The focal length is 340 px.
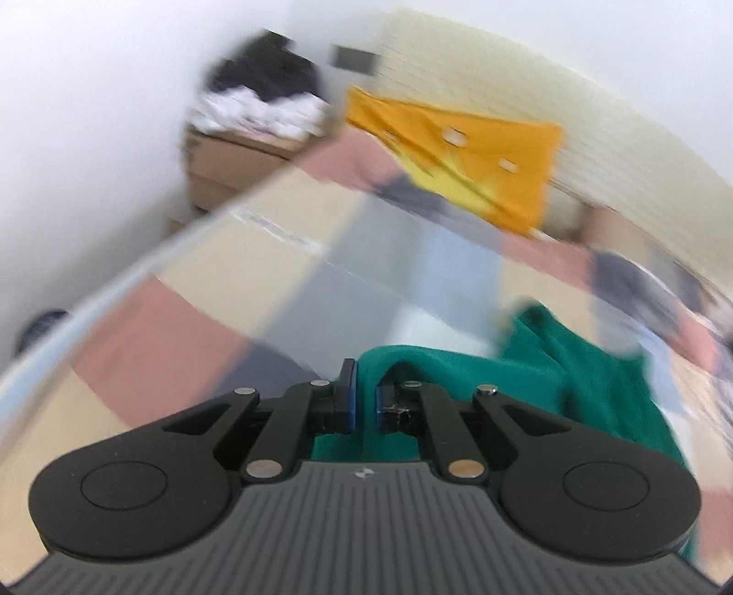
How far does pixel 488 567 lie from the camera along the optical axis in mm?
34

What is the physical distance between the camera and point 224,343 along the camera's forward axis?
405 millimetres

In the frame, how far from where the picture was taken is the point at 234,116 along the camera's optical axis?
853 mm

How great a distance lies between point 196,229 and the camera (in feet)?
1.821

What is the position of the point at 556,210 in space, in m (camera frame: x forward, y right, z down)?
(0.936, 0.595, -0.231)

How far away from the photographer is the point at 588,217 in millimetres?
887

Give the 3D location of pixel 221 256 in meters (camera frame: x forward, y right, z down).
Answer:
(0.519, -0.230, -0.046)

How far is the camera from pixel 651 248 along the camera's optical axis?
809mm

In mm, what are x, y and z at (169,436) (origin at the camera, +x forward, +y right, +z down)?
(63, -44, 34)

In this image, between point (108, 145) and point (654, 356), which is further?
point (108, 145)

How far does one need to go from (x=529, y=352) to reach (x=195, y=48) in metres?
1.171

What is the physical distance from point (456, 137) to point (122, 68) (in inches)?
37.40

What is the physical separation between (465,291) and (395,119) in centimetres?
55.8

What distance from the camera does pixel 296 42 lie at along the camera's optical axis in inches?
42.05

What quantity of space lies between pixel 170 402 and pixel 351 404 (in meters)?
0.323

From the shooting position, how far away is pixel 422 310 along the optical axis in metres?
0.546

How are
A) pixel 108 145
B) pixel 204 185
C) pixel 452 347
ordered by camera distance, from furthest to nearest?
pixel 204 185 → pixel 108 145 → pixel 452 347

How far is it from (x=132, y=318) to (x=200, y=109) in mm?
773

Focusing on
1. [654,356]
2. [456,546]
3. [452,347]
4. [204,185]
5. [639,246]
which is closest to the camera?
[456,546]

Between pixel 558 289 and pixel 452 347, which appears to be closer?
pixel 452 347

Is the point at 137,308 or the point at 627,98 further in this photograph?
the point at 627,98

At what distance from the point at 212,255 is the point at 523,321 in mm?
520

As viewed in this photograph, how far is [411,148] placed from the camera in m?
0.865
